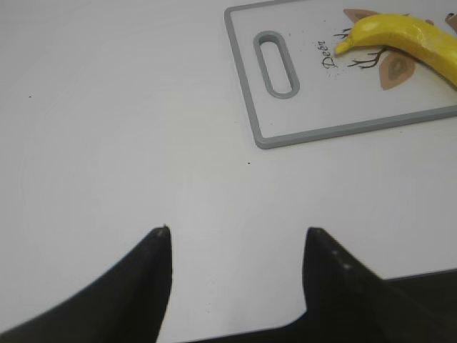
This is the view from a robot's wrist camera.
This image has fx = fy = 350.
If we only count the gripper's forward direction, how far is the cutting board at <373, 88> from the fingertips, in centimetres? That'd be 31.5 centimetres.
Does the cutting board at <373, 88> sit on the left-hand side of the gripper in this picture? No
